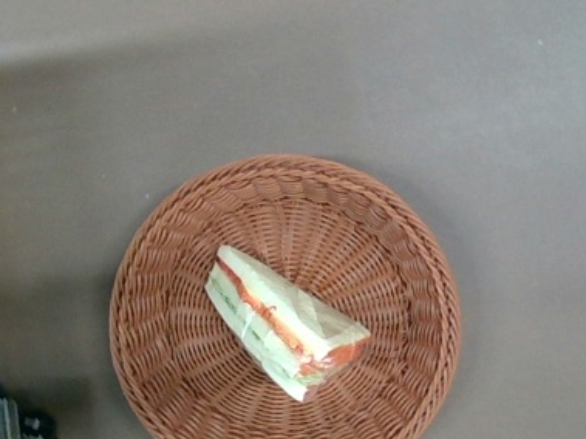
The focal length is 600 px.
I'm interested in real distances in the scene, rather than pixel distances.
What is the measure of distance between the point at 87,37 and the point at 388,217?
0.305 meters

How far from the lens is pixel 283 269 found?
1.779ft

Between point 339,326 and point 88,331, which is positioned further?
point 88,331

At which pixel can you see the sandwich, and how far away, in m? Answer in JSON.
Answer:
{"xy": [286, 322], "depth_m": 0.469}

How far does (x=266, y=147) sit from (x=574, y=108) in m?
0.276

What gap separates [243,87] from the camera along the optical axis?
0.540m

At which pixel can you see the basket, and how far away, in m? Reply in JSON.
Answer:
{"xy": [173, 405], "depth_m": 0.529}

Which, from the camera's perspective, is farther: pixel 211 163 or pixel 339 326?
pixel 211 163

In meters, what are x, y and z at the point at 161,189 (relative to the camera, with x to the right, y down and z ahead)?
(-0.117, -0.026, 0.549)

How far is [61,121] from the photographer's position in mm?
549

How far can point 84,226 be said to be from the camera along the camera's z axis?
55.5 centimetres

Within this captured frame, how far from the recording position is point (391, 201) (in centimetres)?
48.9

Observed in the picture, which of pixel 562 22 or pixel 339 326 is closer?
pixel 339 326

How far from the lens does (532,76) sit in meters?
0.526

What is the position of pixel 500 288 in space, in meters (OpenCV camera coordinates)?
(0.191, 0.063, 0.539)

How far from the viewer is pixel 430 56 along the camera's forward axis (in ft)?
1.737

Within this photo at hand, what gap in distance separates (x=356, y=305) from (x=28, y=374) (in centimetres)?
31.3

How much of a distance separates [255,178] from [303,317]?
4.80 inches

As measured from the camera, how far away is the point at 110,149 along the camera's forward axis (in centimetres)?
54.9
